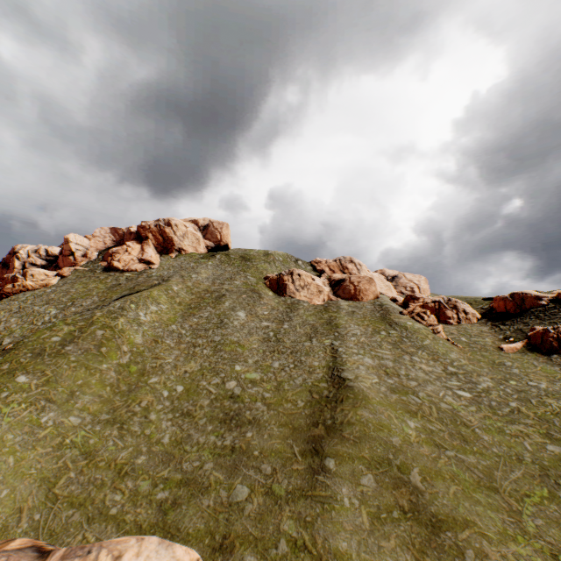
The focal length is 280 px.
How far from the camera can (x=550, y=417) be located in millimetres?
25156

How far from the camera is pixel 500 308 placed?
170 ft

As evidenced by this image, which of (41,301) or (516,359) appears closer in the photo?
(516,359)

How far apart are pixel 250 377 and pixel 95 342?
19733 mm

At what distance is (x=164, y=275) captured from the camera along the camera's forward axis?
213 ft

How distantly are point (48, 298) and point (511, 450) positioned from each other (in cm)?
7249

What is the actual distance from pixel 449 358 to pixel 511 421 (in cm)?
1134

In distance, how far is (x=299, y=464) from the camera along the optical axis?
20.9 meters

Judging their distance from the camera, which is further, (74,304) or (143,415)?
(74,304)

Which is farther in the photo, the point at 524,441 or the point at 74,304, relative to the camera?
the point at 74,304

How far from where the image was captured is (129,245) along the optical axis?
7381 centimetres

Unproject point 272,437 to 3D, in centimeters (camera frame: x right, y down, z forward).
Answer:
(-71, 1334, 2378)

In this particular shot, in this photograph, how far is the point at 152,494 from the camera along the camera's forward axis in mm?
19688

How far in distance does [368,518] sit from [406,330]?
29849 millimetres

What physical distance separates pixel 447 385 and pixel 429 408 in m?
6.12

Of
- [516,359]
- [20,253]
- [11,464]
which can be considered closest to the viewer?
[11,464]

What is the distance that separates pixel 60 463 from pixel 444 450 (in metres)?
29.3

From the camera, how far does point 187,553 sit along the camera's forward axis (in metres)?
15.5

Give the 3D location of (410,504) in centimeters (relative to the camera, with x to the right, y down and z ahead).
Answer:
(816, 1404, 1758)

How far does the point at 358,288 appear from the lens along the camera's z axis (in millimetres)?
57000

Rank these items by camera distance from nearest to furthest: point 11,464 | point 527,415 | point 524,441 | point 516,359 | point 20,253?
point 11,464
point 524,441
point 527,415
point 516,359
point 20,253

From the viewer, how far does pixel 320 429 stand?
23938 millimetres

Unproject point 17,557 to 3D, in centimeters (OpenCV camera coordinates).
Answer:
(-1294, 1368, 1383)
